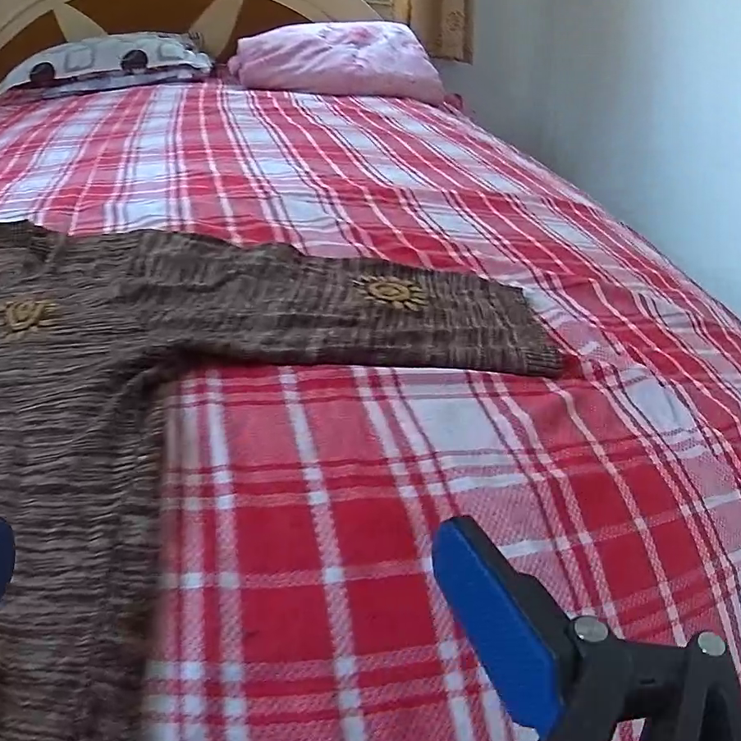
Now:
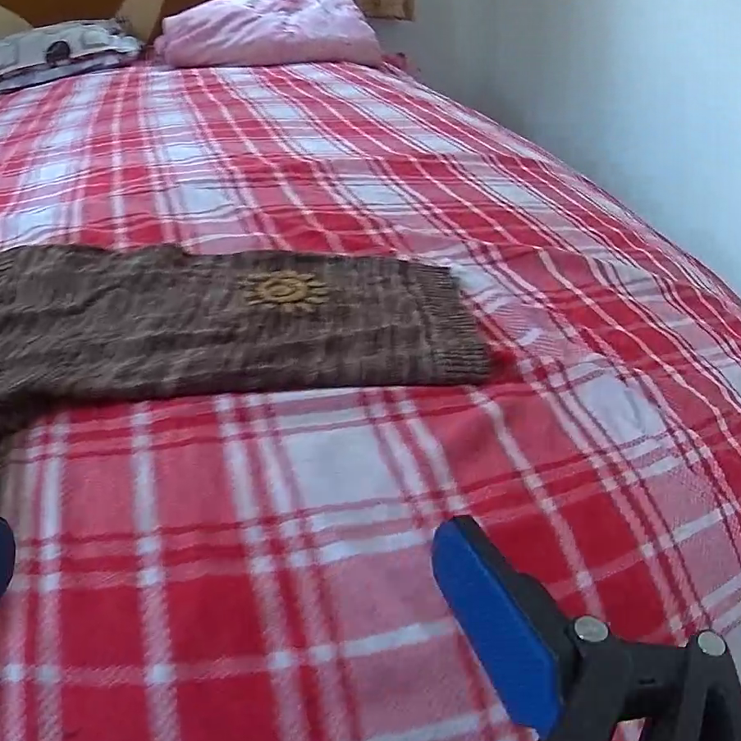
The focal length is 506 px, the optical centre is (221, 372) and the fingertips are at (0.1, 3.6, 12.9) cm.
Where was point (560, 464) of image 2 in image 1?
[617, 440]
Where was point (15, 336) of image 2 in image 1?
[151, 305]
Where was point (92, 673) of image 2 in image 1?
[269, 577]
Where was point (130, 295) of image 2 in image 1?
[257, 281]
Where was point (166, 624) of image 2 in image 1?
[334, 535]
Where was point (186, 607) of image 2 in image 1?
[351, 521]
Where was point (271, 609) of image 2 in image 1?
[418, 524]
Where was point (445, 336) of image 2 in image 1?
[524, 339]
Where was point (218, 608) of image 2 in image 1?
[379, 522]
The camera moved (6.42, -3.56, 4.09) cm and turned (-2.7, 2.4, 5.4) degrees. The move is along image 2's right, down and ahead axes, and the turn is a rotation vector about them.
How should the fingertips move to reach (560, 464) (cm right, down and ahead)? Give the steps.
Same point in image 1: (617, 440)
Lens distortion: too large to triangulate
Depth ≈ 19.4 cm
Right of the camera ≈ 15.8 cm
Down from the camera ≈ 4.3 cm
Offset = (right, down, depth) - fingertips = (15.8, 4.3, 19.4) - (0.1, 3.6, 12.9) = (15.7, 0.7, 6.5) cm
Between the fingers? no
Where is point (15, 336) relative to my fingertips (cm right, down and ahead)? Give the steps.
Same point in image 1: (151, 305)
Lens distortion: too large to triangulate
Depth ≈ 30.5 cm
Right of the camera ≈ -13.2 cm
Down from the camera ≈ -2.3 cm
Offset = (right, down, depth) - fingertips = (-13.2, -2.3, 30.5) - (0.1, 3.6, 12.9) = (-13.3, -5.9, 17.6) cm
Between the fingers? no
